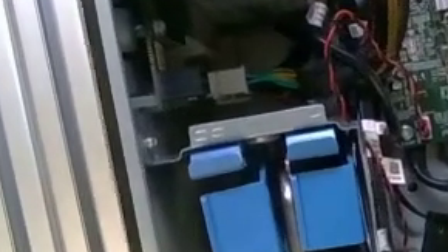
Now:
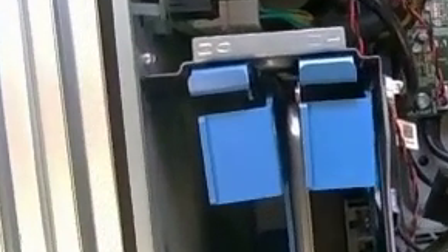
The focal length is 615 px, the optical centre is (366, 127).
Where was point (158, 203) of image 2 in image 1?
out of view
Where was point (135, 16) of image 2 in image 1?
[135, 109]
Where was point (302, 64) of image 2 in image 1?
[288, 141]
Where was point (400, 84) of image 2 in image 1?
[383, 125]
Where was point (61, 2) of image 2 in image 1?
[59, 68]
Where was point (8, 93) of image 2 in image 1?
[17, 158]
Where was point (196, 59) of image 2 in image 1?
[194, 145]
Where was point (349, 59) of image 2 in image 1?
[331, 133]
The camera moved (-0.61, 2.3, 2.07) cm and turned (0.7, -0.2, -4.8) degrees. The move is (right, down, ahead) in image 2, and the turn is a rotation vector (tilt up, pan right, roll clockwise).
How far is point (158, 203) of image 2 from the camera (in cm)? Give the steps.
Match in image 1: out of view, so can't triangulate
Depth by eye ≈ 18.1 cm
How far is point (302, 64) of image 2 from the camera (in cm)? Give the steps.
Match in image 1: (288, 141)
Lens distortion: small
Corrected for the turn = (288, 141) rotated by (-0.7, 0.2, 4.8) degrees = (289, 142)
Parallax in y = 142 - 64 = 78 px
Pixels from centre = 142 - 127 = 15 px
Depth = (focal length * move down - pixels from centre * move ahead) / parallax = (615 * 2.3 - 15 * 2.07) / 78 = (1414.5 - 31.05) / 78 = 1383.45 / 78 = 17.7 cm
